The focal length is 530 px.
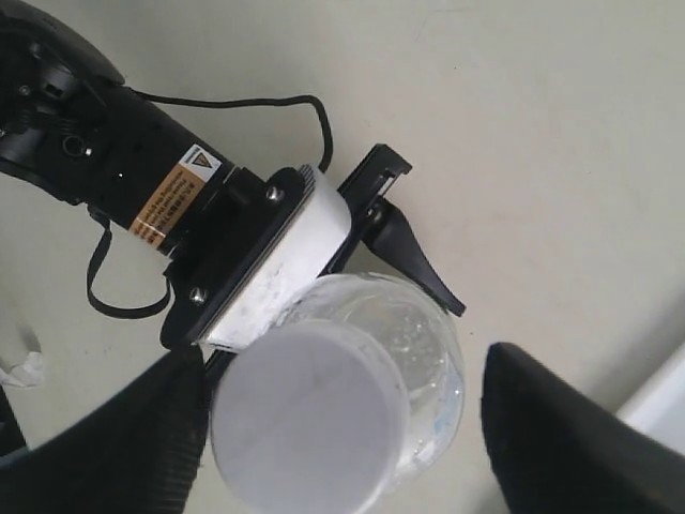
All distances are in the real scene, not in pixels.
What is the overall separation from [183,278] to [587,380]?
0.23 m

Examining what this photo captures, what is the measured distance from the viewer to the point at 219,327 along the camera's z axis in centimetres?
18.8

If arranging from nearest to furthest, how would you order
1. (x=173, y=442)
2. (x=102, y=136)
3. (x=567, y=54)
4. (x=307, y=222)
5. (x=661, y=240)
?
(x=173, y=442)
(x=307, y=222)
(x=102, y=136)
(x=661, y=240)
(x=567, y=54)

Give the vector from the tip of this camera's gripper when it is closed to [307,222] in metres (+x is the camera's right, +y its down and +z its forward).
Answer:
(-0.013, -0.039, 0.066)

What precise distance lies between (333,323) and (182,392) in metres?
0.03

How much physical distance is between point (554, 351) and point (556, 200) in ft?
0.30

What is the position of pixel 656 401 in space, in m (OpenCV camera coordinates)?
(0.174, 0.091, 0.294)

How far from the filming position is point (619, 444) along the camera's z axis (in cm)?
7.7

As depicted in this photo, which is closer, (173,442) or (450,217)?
(173,442)

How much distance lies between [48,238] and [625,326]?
0.39 meters

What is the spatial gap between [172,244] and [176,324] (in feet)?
0.21

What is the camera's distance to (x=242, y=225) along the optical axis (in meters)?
0.20

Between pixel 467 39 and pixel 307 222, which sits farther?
pixel 467 39

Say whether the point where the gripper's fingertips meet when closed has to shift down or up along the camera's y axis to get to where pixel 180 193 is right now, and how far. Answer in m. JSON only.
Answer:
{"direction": "up", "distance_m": 0.053}

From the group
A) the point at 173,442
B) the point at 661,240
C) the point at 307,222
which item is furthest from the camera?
the point at 661,240

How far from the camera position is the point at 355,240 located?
26.0 centimetres

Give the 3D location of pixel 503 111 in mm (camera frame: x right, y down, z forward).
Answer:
(104, -80, 339)

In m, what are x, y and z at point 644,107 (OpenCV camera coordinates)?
(0.184, -0.078, 0.323)

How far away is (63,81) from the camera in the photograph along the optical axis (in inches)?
8.92

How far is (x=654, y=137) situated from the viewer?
0.32 meters

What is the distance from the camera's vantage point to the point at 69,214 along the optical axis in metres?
0.39

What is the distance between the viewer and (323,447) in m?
0.10

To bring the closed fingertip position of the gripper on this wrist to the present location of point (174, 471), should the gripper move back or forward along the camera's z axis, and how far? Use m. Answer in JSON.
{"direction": "back", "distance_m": 0.021}

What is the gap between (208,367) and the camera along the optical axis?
0.28 m

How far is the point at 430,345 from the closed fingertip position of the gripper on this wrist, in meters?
0.04

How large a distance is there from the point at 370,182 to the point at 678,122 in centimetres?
19.7

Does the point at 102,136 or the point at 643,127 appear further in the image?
the point at 643,127
